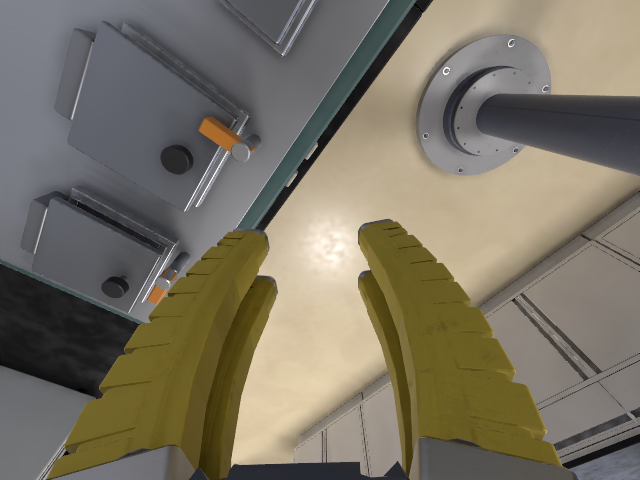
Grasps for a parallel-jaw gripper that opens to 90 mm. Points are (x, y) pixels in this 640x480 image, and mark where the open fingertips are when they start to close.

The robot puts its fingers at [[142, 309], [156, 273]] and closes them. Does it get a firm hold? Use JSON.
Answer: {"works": false, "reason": "misses"}

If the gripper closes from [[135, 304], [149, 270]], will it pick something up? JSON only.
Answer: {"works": false, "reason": "slips"}

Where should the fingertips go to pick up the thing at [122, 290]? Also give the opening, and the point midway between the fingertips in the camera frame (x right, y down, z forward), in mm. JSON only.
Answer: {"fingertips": [[104, 268], [139, 291]], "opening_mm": 47, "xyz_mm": [-247, 50, 335]}

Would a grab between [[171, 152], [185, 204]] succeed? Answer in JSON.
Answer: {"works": false, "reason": "finger_hits_object"}

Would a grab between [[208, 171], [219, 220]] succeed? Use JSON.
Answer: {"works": false, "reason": "misses"}

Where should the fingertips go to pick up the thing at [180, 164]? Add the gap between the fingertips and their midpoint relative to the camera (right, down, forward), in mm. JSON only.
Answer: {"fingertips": [[167, 132], [198, 178]], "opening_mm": 48, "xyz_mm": [-133, -81, 261]}

